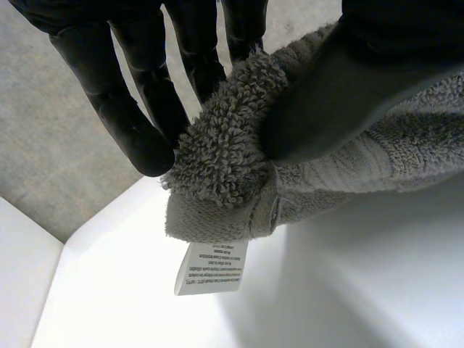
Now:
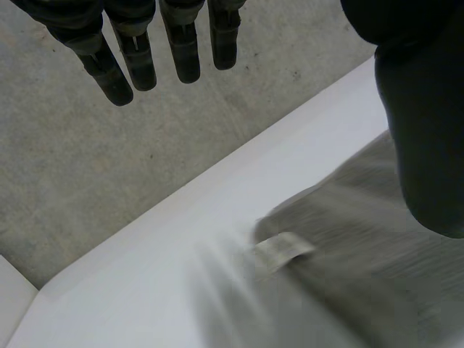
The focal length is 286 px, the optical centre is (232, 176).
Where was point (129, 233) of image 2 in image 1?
[138, 190]
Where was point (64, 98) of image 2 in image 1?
[61, 65]
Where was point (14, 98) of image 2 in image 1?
[12, 67]
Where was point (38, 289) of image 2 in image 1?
[63, 243]
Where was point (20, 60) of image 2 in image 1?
[11, 27]
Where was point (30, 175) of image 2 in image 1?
[39, 142]
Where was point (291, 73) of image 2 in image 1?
[284, 25]
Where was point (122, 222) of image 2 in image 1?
[129, 180]
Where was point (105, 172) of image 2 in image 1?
[109, 136]
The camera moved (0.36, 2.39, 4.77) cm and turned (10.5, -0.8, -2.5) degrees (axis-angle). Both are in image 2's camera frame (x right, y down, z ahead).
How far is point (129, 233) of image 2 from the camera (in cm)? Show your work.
Match in image 1: (138, 190)
Lens distortion: small
Without the rotation = (138, 190) rotated by (-10.5, 0.8, 2.5) degrees = (138, 239)
Shift in x = 138 - 129 = 9 px, too small to triangulate
Depth: about 59.0 cm
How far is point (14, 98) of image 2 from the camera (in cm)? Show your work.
Match in image 1: (12, 67)
Lens distortion: small
Without the rotation = (12, 67) rotated by (-10.5, 0.8, 2.5) degrees = (33, 116)
Shift in x = 33 - 14 = 19 px
Pixels from centre = 33 - 232 = -199 px
Depth = (focal length * move right - pixels from centre * move ahead) / shift = (286 * 0.36 - (-199) * 4.77) / 19 = (102.96 - (-949.23)) / 19 = 1052.19 / 19 = 55.4 cm
